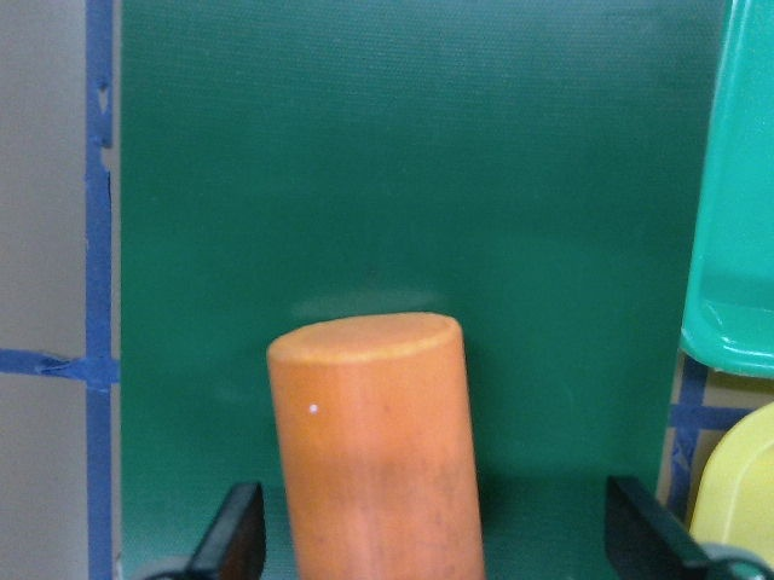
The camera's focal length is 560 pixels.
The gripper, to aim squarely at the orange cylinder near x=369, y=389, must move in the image up.
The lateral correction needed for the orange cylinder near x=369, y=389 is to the left.
